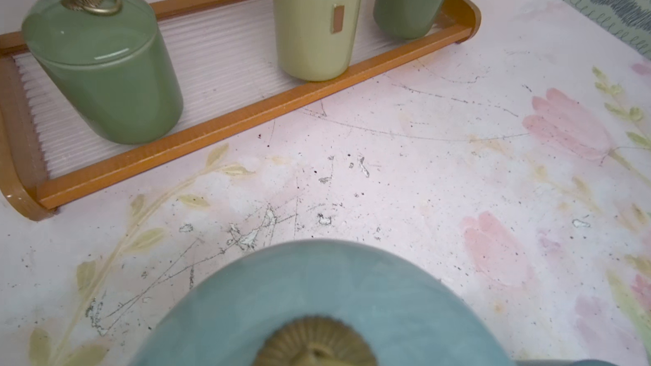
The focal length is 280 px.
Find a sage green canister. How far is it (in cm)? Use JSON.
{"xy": [91, 34], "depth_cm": 16.3}
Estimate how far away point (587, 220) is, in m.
0.272
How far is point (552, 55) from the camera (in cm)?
39.4
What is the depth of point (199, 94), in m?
0.277
